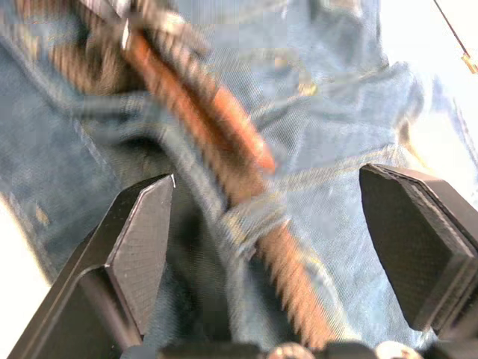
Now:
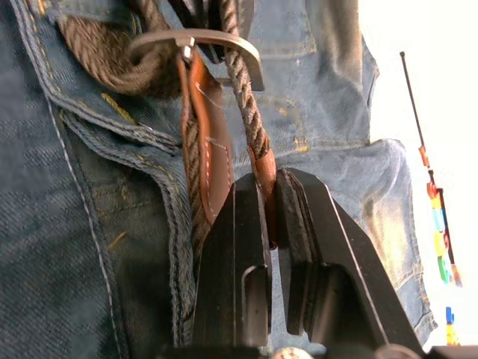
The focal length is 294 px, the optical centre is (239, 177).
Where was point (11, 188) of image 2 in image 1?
[59, 183]
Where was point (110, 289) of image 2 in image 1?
hidden
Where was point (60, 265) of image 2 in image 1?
hidden
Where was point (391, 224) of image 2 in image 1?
[439, 142]
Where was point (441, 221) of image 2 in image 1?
out of view
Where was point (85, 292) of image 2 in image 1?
hidden
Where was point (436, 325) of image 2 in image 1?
out of view
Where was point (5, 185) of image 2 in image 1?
[54, 182]
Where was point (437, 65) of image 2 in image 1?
out of view
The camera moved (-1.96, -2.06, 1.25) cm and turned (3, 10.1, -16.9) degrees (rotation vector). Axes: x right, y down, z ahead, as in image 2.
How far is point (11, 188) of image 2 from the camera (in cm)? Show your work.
Match in image 1: (59, 183)
Lens distortion: small
Without the rotation = (59, 183) rotated by (-3, -10.1, 16.9) degrees = (-16, 132)
Parallax in y = 132 - 188 = -56 px
Pixels from centre = 132 - 177 = -45 px
Depth = (focal length * move down - pixels from centre * move ahead) / parallax = (294 * (-2.06) - (-45) * 1.25) / (-56) = (-605.64 - (-56.25)) / (-56) = -549.39 / (-56) = 9.8 cm
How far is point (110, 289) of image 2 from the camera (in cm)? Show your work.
Match in image 1: hidden, so can't triangulate
Estimated depth ≈ 11.0 cm
